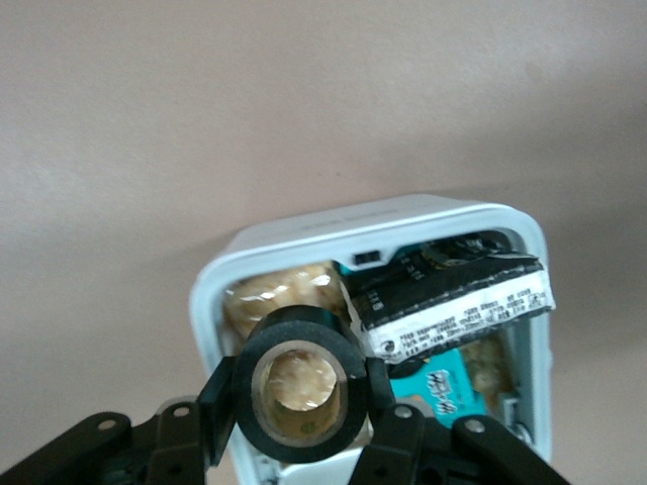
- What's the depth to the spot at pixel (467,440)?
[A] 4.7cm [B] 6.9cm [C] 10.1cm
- [C]
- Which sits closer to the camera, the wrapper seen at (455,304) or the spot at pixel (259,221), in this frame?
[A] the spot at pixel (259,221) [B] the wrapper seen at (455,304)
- [B]
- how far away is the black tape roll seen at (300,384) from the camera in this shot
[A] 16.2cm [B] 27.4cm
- [A]
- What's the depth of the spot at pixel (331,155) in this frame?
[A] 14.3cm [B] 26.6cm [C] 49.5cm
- [B]
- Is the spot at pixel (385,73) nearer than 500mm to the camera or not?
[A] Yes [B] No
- [A]
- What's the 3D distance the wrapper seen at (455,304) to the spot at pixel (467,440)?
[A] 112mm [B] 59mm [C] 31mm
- [B]
